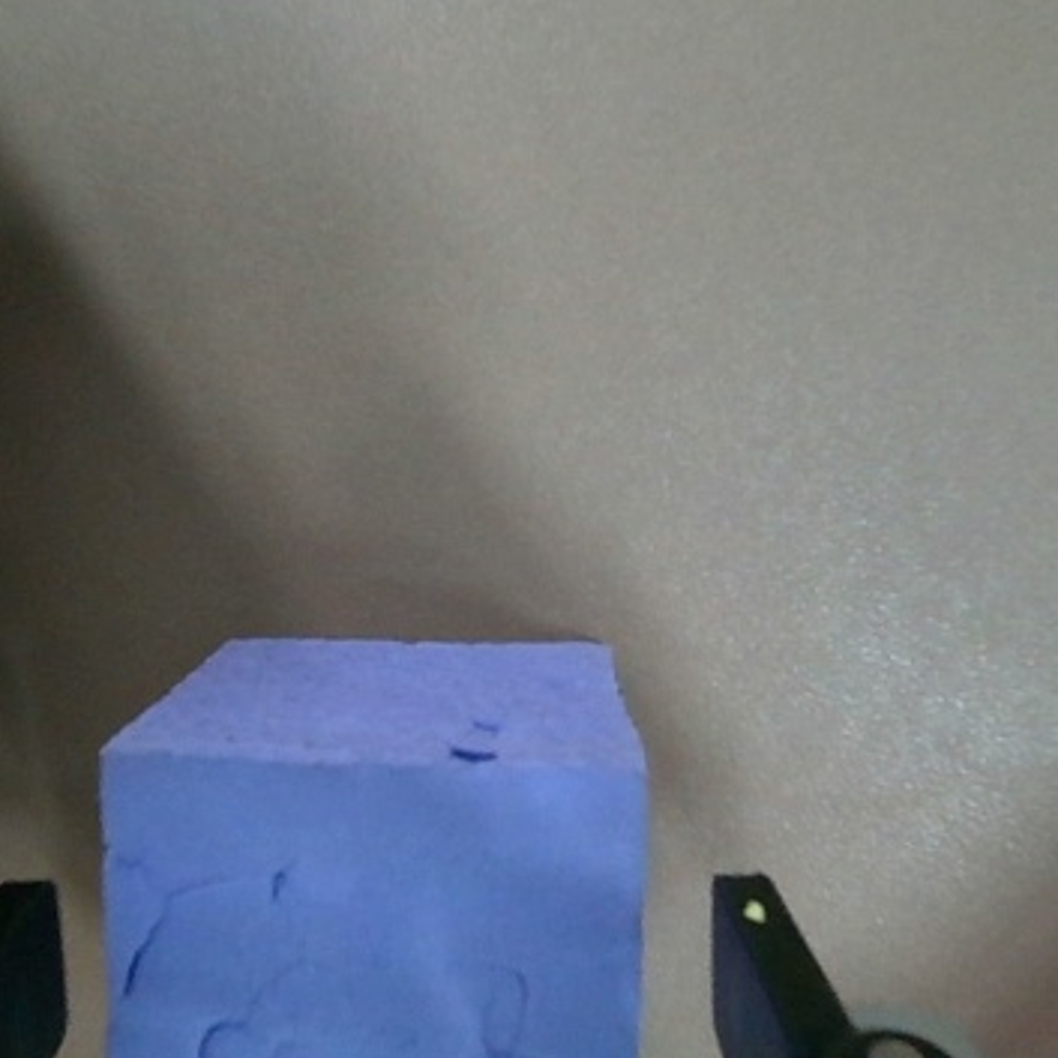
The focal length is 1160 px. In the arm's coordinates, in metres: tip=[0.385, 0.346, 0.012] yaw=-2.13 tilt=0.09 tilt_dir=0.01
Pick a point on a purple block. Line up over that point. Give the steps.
Purple block: pixel (376, 954)
Going straight down, the gripper lands at: (389, 900)
Gap right in the picture ≈ 0.003 m
Gap up in the picture ≈ 0.012 m, ignoring height (the point only appears below the landing spot because of the viewpoint)
Picture right, in the arm's axes = (cos(yaw), sin(yaw)) = (cos(-2.13), sin(-2.13)) = (-0.531, -0.848)
Picture up, in the arm's axes = (-sin(yaw), cos(yaw)) = (0.848, -0.531)
Move = gap right × picture right + gap up × picture up = 0.003 × (-0.531, -0.848) + 0.012 × (0.848, -0.531) = (0.009, -0.009) m
Target = tip + move = (0.385, 0.346) + (0.009, -0.009) = (0.394, 0.337) m
Length of the move = √(0.009² + (-0.009)²) = 0.013 m
Lined up to begin with (within 0.02 m)? 0.013 < 0.02, so yes
